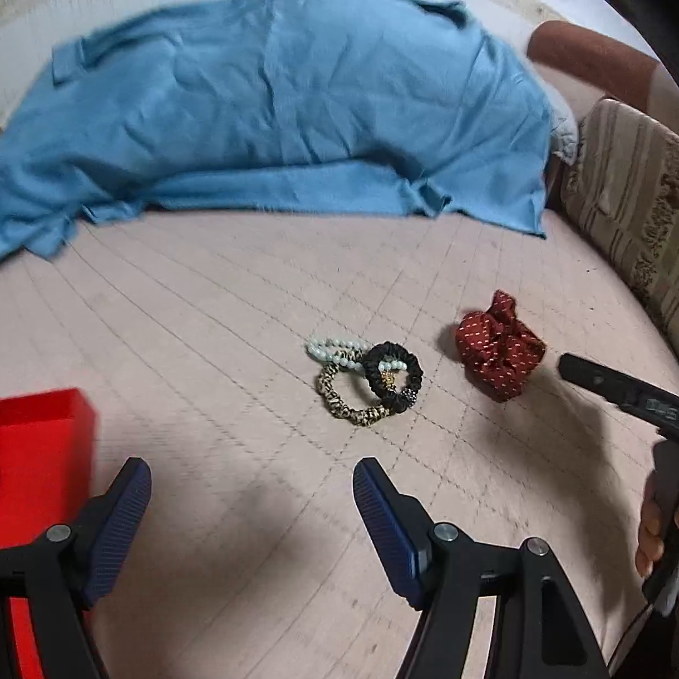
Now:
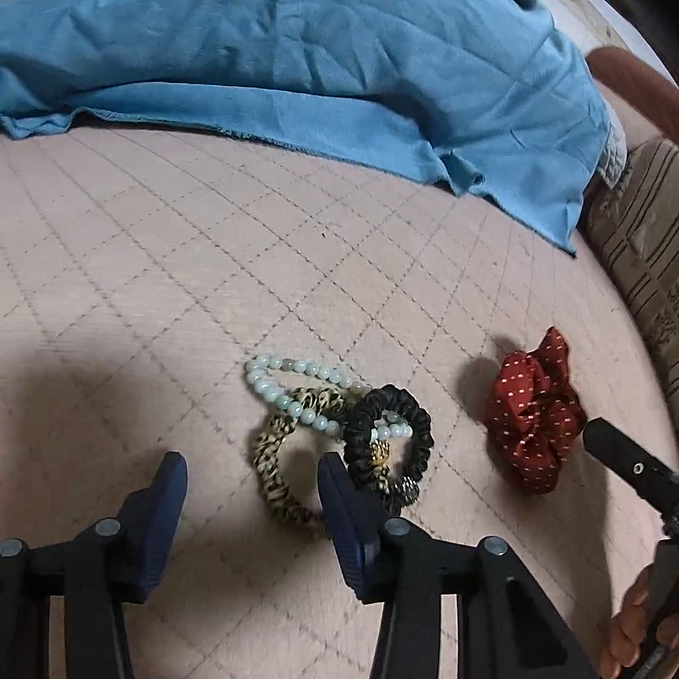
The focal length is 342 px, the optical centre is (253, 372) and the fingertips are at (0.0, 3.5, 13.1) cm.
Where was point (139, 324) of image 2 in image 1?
[241, 333]
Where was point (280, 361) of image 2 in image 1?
[324, 341]
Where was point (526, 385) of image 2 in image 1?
[481, 330]
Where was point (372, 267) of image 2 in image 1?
[372, 283]
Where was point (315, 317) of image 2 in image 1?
[340, 317]
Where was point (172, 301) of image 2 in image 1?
[257, 319]
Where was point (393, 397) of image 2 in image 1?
[389, 347]
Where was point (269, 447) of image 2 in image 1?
[325, 379]
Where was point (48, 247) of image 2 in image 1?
[167, 297]
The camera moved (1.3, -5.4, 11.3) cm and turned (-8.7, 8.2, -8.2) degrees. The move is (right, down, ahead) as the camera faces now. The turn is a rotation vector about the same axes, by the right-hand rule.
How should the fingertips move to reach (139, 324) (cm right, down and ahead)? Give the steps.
Same point in image 1: (241, 333)
Lens distortion: too large to triangulate
Estimated depth ≈ 15.0 cm
Right of the camera ≈ -5.2 cm
Down from the camera ≈ -2.2 cm
Offset = (right, down, depth) - fingertips = (-5.2, -2.2, 15.0) - (0.0, 3.5, 13.1) = (-5.2, -5.7, 1.9) cm
Between the fingers? no
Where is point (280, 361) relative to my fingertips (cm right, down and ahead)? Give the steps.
Same point in image 1: (324, 341)
Lens distortion: small
With the camera's turn undone = (324, 341) rotated by (8.7, -8.2, 8.2) degrees = (283, 296)
Parallax in y = 296 - 361 = -65 px
Pixels from centre = 296 - 372 = -76 px
Depth = (focal length · move down - pixels from centre · move ahead) / parallax = (342 · (-5.4) - (-76) · 11.3) / (-65) = (-1846.8 - (-858.8)) / (-65) = -988 / (-65) = 15.2 cm
Right of the camera = (x - centre x) · depth / focal length = (280 - 253) · 15.2 / 342 = 1.2 cm
Down from the camera = (y - centre y) · depth / focal length = (361 - 372) · 15.2 / 342 = -0.5 cm
Offset = (right, down, depth) - fingertips = (1.2, -0.5, 15.2) - (0.0, 3.5, 13.1) = (1.2, -4.0, 2.1) cm
Between the fingers? no
